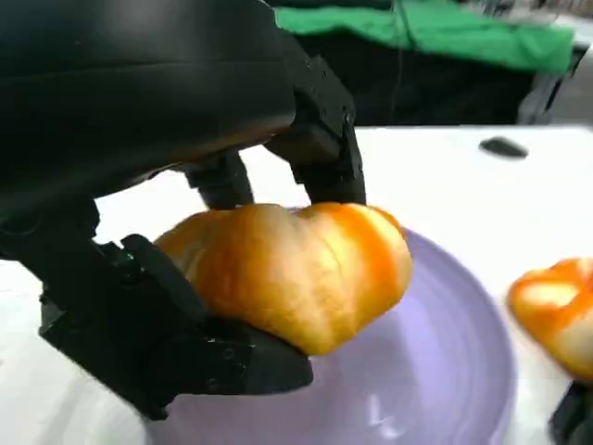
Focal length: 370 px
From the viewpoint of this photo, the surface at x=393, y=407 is 181 mm away.
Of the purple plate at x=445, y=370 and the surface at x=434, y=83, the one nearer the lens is the purple plate at x=445, y=370.
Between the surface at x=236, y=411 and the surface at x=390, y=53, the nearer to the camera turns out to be the surface at x=236, y=411.
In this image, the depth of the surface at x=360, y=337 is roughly 216 mm.
